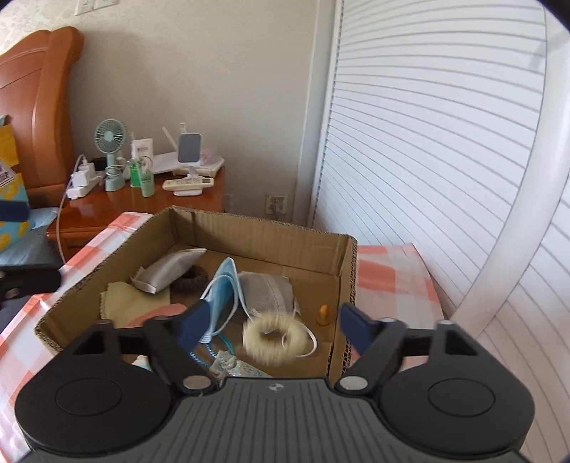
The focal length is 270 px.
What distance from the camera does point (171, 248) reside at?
1.163ft

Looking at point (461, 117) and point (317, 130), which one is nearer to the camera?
point (461, 117)

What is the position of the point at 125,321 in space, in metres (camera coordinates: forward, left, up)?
(0.232, 0.157, -0.079)

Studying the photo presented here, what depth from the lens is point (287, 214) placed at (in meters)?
1.050

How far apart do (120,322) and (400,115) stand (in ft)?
1.799

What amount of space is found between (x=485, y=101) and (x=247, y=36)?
2.375 feet

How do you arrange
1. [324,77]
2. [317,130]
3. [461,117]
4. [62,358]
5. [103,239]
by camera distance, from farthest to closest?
[317,130] > [324,77] > [103,239] > [461,117] > [62,358]

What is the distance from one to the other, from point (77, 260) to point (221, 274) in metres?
0.267

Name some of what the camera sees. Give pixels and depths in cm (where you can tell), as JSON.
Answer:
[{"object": "open cardboard box", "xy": [270, 238], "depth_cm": 33.1}, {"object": "cream fluffy scrunchie", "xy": [274, 337]}, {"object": "yellow cloth", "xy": [131, 306], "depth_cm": 24.8}, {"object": "wooden nightstand", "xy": [142, 206]}, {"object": "dark hair tie", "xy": [190, 280]}, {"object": "wooden headboard", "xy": [32, 106]}]

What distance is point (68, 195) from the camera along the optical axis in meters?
0.592

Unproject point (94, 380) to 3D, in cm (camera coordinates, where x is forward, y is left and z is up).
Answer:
(4.9, 4.7, -3.5)

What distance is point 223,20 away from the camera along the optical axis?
595mm

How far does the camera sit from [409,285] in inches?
13.33

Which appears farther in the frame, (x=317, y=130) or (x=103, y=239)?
(x=317, y=130)

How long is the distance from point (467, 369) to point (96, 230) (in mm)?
646

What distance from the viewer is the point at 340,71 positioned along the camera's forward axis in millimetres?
653

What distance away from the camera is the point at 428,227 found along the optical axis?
0.387m

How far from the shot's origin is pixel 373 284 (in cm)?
33.4
